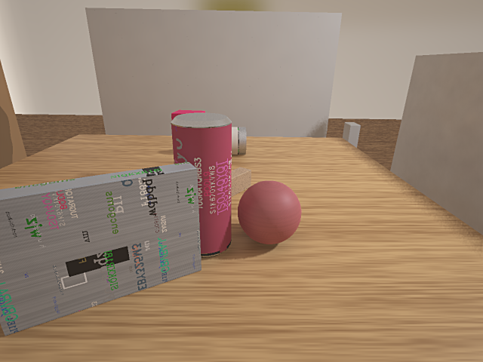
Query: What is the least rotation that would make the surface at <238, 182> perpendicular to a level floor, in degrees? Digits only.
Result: 0
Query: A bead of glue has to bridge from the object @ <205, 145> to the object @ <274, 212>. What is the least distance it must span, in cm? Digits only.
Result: 0.7
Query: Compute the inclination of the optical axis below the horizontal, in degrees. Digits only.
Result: 22
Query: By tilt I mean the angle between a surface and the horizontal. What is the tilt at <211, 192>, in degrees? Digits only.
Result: 90
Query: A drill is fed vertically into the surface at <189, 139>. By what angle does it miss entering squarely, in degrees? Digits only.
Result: 90
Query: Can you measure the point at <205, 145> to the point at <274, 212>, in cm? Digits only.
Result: 9.0
